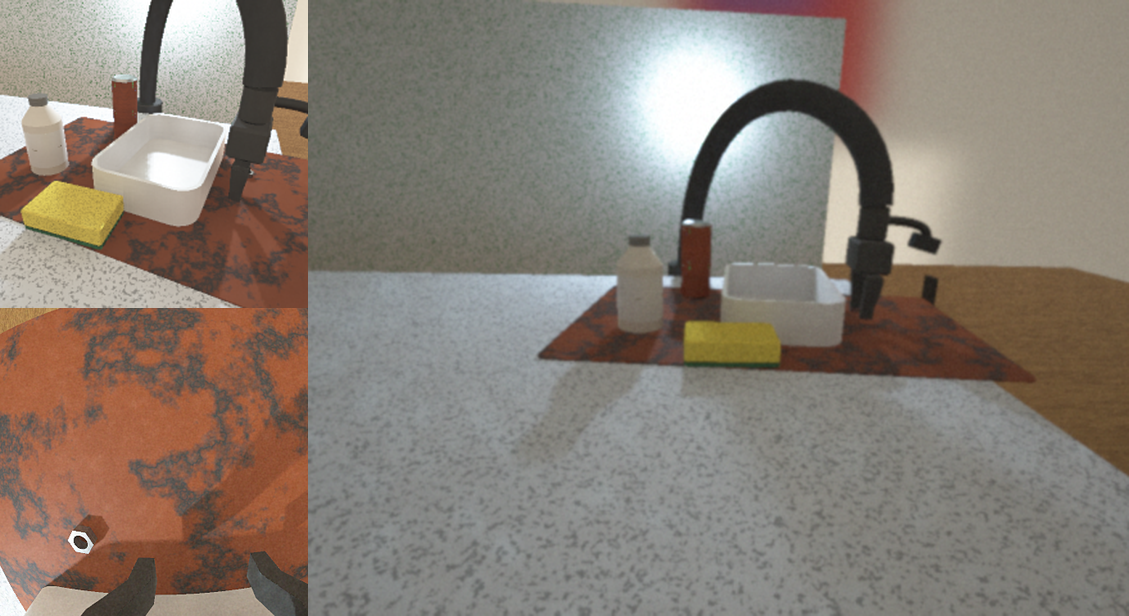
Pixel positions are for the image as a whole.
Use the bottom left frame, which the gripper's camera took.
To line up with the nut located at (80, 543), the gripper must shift left.
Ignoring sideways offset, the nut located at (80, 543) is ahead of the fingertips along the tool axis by 0.016 metres.
